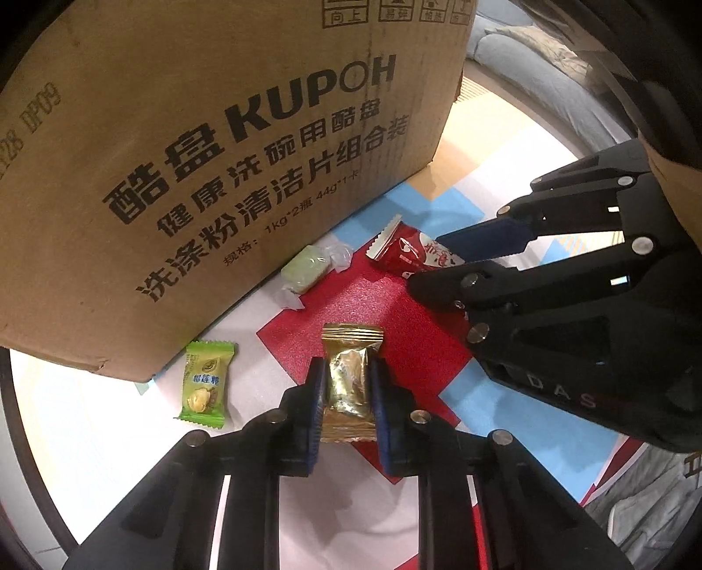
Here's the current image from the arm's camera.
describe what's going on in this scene a few small wrapped sweets are lying on a colourful patterned surface next to a big cardboard box with printing on it. black gripper fingers reach in from the bottom around a shiny wrapped piece, and another black gripper on the right is at a second one. some grey-blue fabric is visible in the background.
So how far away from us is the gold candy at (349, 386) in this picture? It's roughly 11.3 cm from the lens.
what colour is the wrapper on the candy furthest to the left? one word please green
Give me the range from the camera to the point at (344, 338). Around 12.5 cm.
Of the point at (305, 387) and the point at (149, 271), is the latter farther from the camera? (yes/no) No
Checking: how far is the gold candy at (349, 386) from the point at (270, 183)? Roughly 8.8 cm.
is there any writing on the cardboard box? yes, there's dark printed text on it
